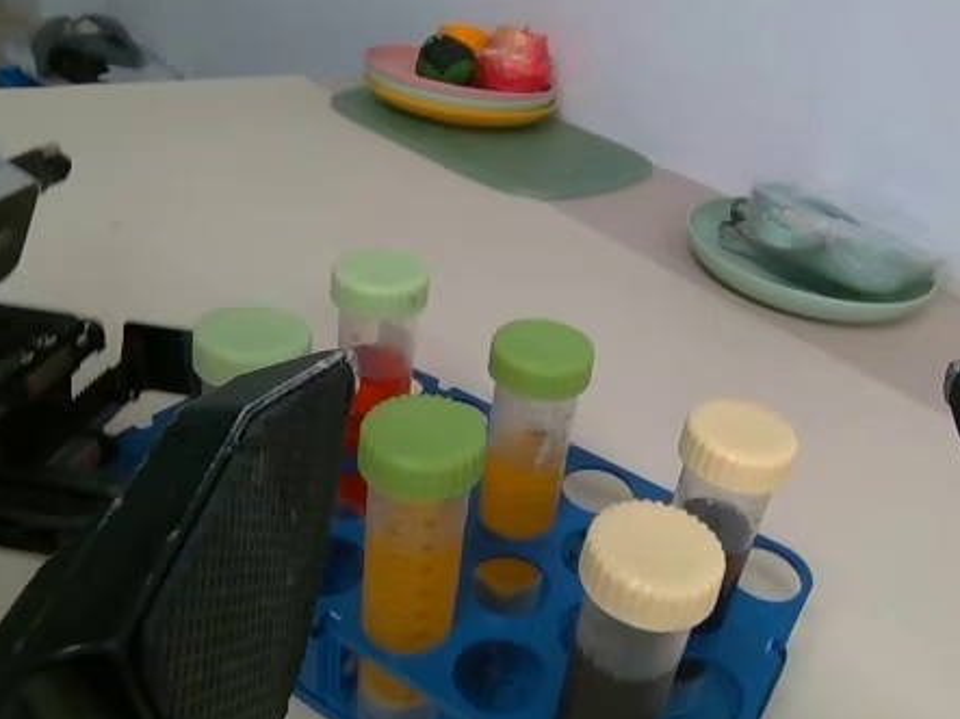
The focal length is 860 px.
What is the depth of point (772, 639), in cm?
28.6
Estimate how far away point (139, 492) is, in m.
0.065
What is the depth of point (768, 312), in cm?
60.1
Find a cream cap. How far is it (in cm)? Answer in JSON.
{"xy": [653, 564], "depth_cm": 20.5}
